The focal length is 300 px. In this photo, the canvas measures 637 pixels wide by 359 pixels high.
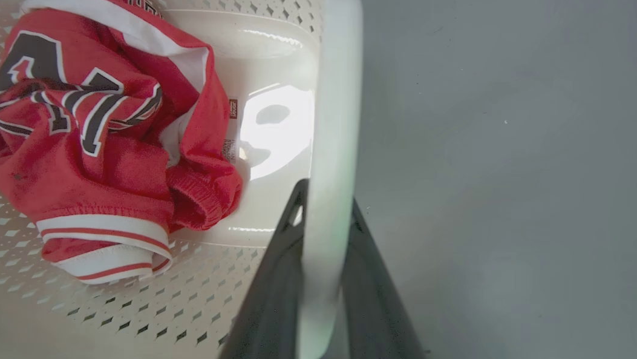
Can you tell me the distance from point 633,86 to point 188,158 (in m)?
0.47

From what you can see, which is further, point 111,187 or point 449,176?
point 449,176

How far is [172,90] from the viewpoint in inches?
9.07

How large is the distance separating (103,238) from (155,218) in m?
0.03

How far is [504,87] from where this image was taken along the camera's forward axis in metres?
0.34

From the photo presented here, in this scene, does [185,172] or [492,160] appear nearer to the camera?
[185,172]

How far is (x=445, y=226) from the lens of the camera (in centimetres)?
38.7

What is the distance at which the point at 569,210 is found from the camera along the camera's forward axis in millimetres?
352

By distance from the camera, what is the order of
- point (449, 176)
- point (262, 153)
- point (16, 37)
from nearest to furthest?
1. point (16, 37)
2. point (262, 153)
3. point (449, 176)

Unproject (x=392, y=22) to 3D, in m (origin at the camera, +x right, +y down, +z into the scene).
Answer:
(0.090, -0.192, 0.358)

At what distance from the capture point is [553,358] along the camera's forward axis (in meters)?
0.38

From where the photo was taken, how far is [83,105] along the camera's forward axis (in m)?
0.18

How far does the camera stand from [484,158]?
1.191ft

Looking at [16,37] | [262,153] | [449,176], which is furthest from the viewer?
[449,176]

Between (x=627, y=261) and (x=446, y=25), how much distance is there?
354 mm

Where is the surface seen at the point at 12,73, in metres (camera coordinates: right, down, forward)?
(-0.189, -0.065, 0.172)

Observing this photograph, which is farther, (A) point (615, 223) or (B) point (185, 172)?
(A) point (615, 223)

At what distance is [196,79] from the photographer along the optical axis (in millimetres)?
231

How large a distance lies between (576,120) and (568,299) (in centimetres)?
22.0

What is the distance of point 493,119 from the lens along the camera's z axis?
353 mm

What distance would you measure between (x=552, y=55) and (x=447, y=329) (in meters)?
0.35

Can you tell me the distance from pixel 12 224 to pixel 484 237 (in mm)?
470

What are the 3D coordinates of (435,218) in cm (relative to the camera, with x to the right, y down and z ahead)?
(15.0, 4.9, 38.8)
